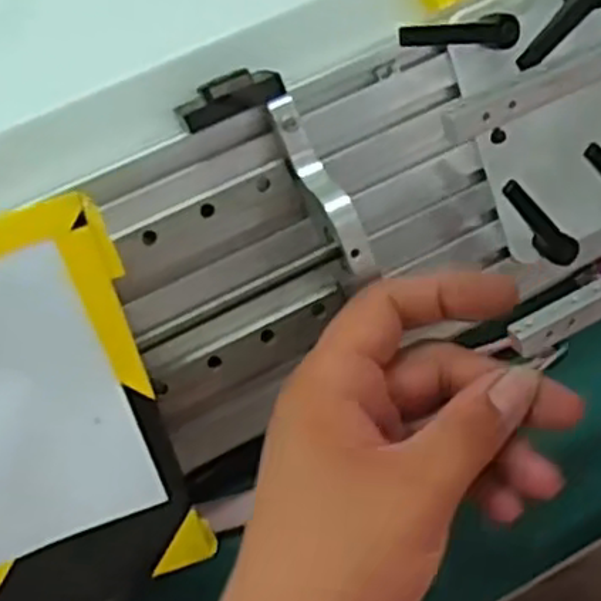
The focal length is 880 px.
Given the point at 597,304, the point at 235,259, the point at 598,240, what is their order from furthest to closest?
the point at 598,240, the point at 235,259, the point at 597,304

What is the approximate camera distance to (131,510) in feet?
1.123

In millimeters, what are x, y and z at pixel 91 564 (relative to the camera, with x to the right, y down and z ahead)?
(-96, 123, 416)

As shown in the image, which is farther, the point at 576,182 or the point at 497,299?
the point at 576,182

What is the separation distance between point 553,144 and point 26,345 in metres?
0.242

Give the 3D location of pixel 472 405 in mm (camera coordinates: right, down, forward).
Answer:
(61, 38, 308)

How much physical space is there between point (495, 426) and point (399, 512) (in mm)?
50

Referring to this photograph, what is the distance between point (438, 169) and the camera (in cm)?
39.8

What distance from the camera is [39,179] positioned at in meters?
0.362

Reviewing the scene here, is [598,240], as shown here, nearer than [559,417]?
No

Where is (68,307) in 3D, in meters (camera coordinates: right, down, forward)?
(-0.083, 0.003, 0.330)

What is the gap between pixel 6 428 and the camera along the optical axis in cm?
33.3

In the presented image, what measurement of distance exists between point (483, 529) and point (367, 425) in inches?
5.75

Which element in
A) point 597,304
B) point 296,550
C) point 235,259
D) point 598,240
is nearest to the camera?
point 296,550

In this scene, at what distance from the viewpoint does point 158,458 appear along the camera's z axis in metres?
0.343

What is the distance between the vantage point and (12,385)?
1.094 feet

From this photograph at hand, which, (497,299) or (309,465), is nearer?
(309,465)

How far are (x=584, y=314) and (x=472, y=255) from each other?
0.101 meters

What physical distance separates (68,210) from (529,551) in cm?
25.9

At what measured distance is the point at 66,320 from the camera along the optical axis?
330mm

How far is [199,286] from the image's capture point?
1.219 ft

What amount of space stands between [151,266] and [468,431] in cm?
14.6

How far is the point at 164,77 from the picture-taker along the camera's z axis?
0.371m
